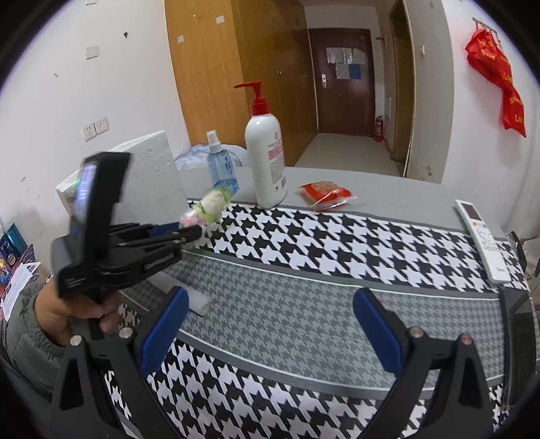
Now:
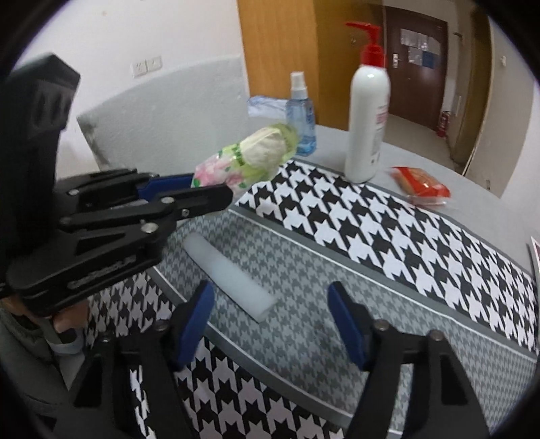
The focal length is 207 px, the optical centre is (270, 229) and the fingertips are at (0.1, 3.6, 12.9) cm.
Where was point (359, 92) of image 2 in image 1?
[251, 138]
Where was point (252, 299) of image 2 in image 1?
[194, 301]
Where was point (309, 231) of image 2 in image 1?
[232, 251]
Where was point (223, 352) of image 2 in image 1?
[182, 340]
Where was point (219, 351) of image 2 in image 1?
[179, 340]
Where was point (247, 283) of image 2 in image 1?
[192, 293]
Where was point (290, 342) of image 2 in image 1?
[225, 325]
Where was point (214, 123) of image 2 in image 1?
[153, 188]
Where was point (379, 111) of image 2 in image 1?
[270, 148]
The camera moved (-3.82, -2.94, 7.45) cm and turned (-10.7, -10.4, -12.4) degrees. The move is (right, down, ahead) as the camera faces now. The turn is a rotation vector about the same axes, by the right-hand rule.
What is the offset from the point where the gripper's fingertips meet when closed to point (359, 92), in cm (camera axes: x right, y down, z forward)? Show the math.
Match in image 1: (251, 138)
Lens distortion: too large to triangulate
Depth ≈ 16.1 cm
Right of the camera ≈ 9.1 cm
Down from the camera ≈ -13.9 cm
From the fingertips = (right, down, depth) − fingertips = (9.1, -13.9, 16.1) − (0.1, 3.6, 12.9) = (9.0, -17.5, 3.2) cm
Between the fingers? no
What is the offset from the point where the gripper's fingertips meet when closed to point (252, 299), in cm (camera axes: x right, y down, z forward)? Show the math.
Match in image 1: (194, 301)
Lens distortion: small
Corrected for the turn = (194, 301) rotated by (10.7, 10.4, 12.4) degrees = (228, 245)
Parallax in y = 245 − 299 = -54 px
Pixels from centre = 245 − 229 = 16 px
Depth = (focal length × move down − pixels from centre × move ahead) ÷ parallax = (207 × (-2.94) − 16 × 7.45) ÷ (-54) = (-608.58 − 119.2) ÷ (-54) = -727.78 ÷ (-54) = 13.5 cm
Right of the camera = (x − centre x) × depth ÷ focal length = (252 − 270) × 13.5 ÷ 207 = -1.2 cm
Down from the camera = (y − centre y) × depth ÷ focal length = (299 − 229) × 13.5 ÷ 207 = 4.6 cm
From the fingertips = (right, down, depth) − fingertips = (-1.2, 4.6, 13.5) − (0.1, 3.6, 12.9) = (-1.3, 1.0, 0.6) cm
Between the fingers? maybe
